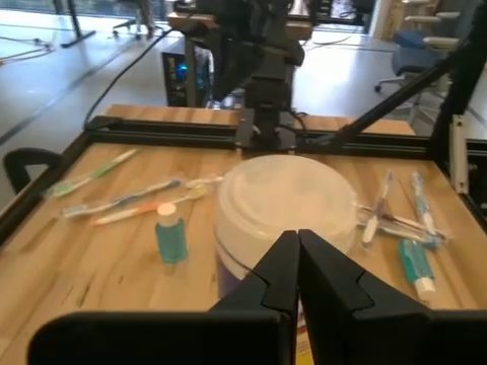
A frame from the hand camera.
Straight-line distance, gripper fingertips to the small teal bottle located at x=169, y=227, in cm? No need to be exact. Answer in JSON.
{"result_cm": 32}

